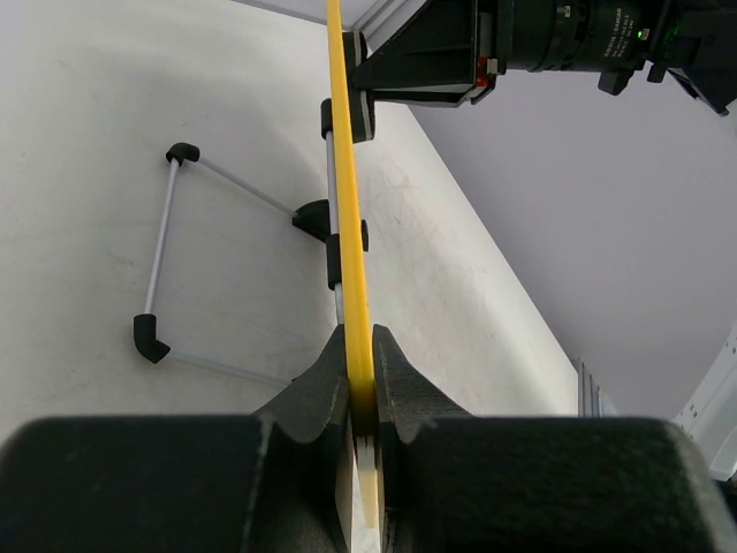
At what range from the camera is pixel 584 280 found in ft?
2.607

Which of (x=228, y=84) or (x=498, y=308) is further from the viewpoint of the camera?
(x=498, y=308)

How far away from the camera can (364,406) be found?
0.101m

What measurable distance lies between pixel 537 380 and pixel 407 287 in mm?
285

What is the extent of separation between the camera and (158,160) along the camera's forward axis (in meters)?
0.298

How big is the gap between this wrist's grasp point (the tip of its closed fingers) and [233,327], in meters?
0.159

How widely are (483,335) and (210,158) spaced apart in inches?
14.89

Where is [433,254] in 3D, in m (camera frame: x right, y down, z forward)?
(0.076, -0.037, 0.560)

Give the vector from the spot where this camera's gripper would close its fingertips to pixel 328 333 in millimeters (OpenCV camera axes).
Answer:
(-31, 21, 198)

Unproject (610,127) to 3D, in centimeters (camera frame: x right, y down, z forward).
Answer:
(37.4, -24.4, 69.9)

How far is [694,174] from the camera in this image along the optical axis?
67.6 centimetres

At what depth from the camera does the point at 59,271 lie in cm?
21.9

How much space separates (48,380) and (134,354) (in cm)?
4.0

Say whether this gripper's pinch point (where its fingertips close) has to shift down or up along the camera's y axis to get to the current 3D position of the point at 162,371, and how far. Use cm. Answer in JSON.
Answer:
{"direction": "down", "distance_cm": 2.9}

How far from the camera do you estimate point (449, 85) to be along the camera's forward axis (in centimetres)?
29.8

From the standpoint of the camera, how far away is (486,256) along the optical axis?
0.712 meters

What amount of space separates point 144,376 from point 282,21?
485mm

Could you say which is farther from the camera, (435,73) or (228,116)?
(228,116)

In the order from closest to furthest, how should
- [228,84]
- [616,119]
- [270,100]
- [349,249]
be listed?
1. [349,249]
2. [228,84]
3. [270,100]
4. [616,119]

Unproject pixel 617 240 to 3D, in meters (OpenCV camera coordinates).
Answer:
(0.412, -0.073, 0.751)

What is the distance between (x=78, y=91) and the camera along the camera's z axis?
0.903 ft

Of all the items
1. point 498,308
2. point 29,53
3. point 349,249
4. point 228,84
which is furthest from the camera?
point 498,308

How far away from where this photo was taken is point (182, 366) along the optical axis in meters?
0.245

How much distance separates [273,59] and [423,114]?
382 mm

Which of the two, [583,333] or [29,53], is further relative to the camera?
[583,333]

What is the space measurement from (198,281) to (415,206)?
0.363 metres

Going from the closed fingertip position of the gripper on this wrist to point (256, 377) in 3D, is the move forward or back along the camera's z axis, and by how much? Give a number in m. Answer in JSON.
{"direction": "forward", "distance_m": 0.127}
